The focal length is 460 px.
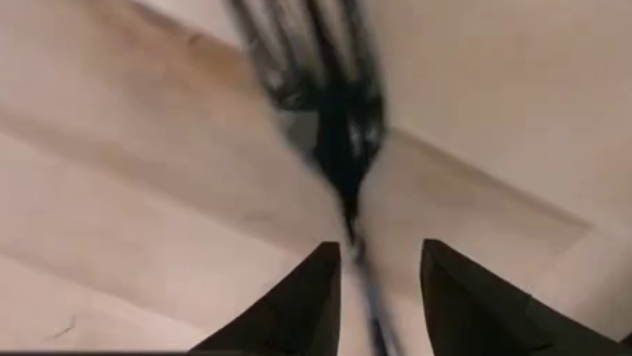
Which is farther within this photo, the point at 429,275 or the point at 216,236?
the point at 216,236

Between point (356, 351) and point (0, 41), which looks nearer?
point (0, 41)

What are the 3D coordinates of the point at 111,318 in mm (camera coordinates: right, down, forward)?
(-64, 44, 147)

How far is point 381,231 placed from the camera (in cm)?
11.3

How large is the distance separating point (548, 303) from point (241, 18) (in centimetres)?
10.6

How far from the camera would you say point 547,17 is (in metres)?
0.079

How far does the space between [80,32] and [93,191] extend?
0.135ft

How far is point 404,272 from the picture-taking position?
0.121 meters

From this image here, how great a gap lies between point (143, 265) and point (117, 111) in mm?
48

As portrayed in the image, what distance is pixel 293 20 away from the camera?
8.3cm

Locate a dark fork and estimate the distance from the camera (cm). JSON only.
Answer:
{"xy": [318, 79], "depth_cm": 8.9}

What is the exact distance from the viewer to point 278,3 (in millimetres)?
81

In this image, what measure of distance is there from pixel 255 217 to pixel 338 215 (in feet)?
0.068

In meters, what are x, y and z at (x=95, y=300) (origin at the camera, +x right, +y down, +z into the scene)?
(-0.067, 0.038, 0.143)

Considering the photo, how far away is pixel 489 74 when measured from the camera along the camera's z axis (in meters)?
0.087

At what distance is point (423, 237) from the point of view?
0.113m

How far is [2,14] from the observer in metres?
0.094

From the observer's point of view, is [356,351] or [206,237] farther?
[356,351]
